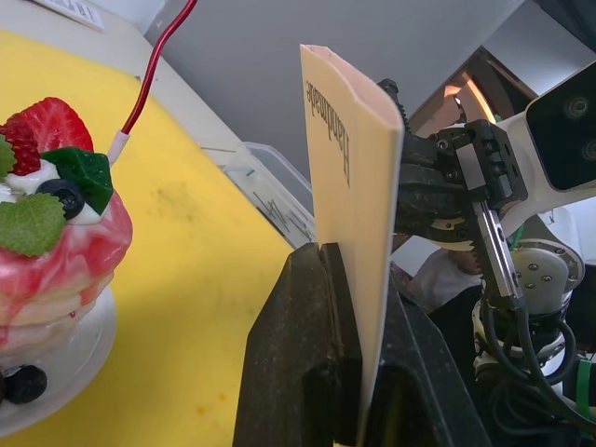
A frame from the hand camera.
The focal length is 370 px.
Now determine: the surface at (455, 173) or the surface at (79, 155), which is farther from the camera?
The surface at (455, 173)
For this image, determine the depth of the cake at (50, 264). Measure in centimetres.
11.5 cm
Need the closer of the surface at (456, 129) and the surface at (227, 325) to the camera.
The surface at (456, 129)
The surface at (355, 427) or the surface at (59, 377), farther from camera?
The surface at (59, 377)
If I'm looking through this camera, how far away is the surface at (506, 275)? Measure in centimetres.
15.1 cm
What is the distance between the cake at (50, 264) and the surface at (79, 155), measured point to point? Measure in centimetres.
3.9 cm
